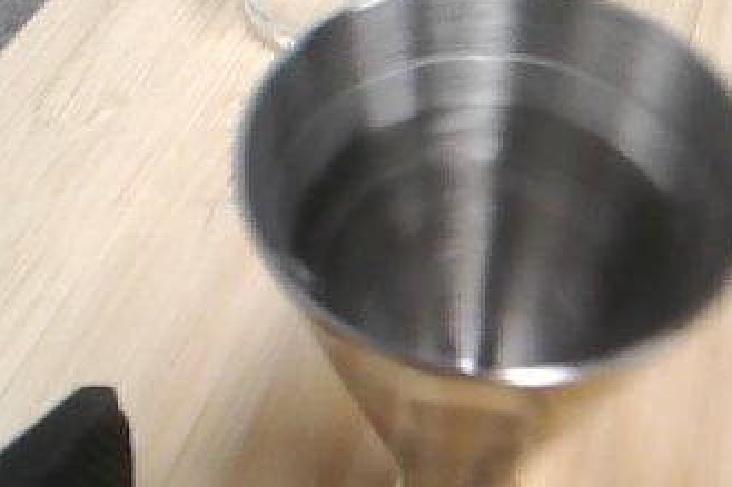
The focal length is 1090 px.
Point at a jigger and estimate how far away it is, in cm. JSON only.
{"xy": [497, 179], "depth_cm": 13.6}
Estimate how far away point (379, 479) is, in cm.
20.1
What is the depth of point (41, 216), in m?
0.234
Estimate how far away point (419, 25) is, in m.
0.121
